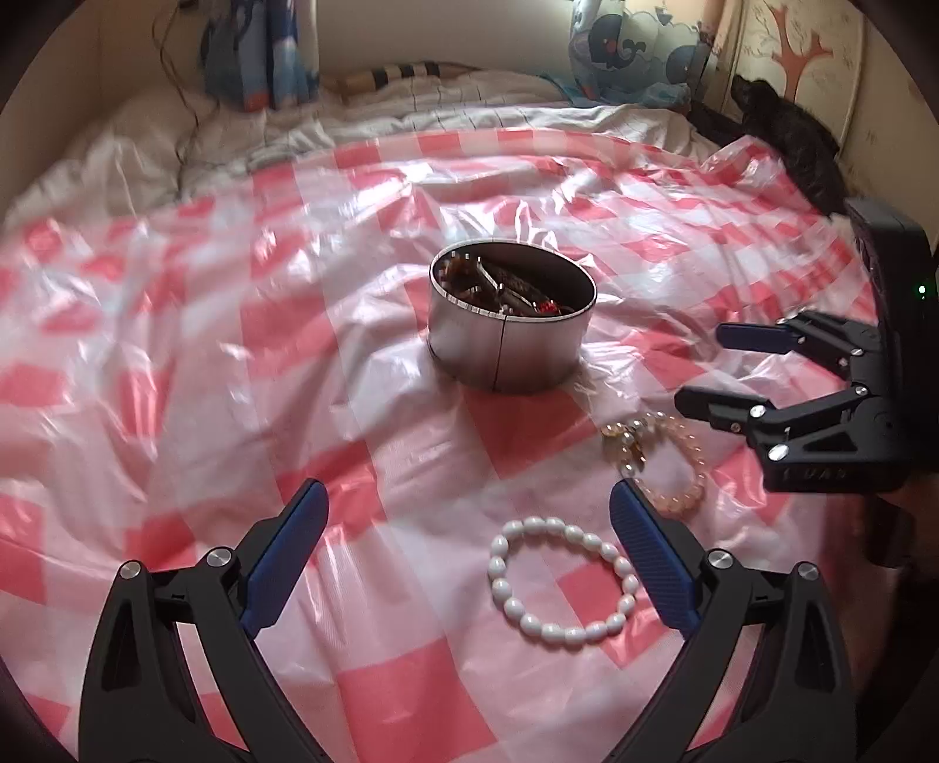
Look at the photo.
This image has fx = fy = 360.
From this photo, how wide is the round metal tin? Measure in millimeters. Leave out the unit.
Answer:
84
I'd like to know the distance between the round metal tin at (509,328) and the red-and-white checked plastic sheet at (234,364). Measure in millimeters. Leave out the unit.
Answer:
152
